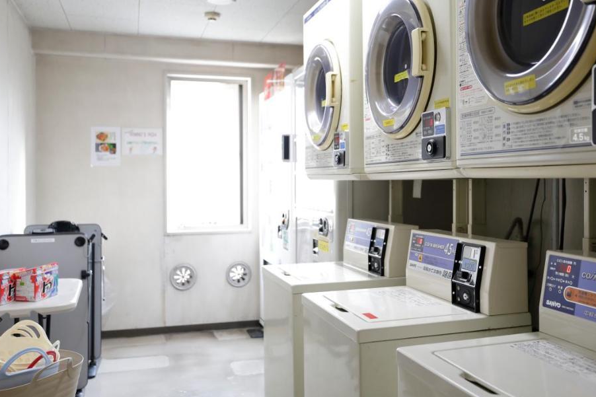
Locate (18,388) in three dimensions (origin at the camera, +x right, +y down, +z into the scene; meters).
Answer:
(-0.97, 0.66, 1.89)

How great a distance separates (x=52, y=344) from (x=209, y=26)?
3.02m

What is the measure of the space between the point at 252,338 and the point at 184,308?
0.74 m

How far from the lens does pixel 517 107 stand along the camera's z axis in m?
1.27

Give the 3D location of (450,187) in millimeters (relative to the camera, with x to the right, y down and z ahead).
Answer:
(791, -55, 2698)

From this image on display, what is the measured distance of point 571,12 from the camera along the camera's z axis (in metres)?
1.10

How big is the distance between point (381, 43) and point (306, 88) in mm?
821

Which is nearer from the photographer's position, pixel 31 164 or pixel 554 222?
pixel 554 222

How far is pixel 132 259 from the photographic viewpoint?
196 inches

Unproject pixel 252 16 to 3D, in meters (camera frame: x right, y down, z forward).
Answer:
(-0.36, -1.47, 4.24)

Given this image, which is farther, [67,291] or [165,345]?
[165,345]

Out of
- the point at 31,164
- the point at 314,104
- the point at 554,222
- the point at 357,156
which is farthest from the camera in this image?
the point at 31,164

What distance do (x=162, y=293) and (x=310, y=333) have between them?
3.41m

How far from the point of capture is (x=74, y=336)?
3603 mm

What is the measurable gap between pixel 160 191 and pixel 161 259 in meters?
0.65

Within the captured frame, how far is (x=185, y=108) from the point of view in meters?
5.23

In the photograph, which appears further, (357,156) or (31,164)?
(31,164)

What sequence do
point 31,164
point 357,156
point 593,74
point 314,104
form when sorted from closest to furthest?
point 593,74
point 357,156
point 314,104
point 31,164

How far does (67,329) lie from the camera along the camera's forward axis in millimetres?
3592

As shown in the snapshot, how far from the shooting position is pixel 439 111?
5.59 feet

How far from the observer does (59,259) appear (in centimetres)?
341

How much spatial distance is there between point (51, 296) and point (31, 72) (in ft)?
8.97

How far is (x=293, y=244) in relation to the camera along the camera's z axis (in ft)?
11.9
